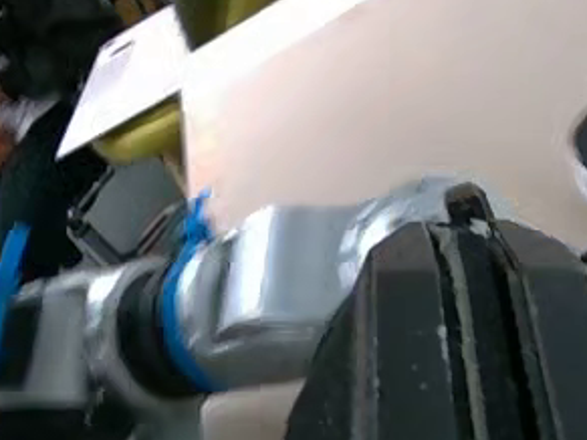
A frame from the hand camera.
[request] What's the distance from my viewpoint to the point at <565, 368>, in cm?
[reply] Estimated at 6.3 centimetres.
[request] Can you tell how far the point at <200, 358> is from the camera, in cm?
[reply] Depth: 30.1 centimetres.
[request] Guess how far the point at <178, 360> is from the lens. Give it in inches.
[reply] Close to 12.3 inches.
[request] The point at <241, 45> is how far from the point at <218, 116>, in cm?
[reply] 12.8 centimetres or so.
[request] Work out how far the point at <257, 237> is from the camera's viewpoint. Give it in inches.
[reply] I'd say 11.4 inches.
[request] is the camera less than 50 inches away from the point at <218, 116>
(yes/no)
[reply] yes
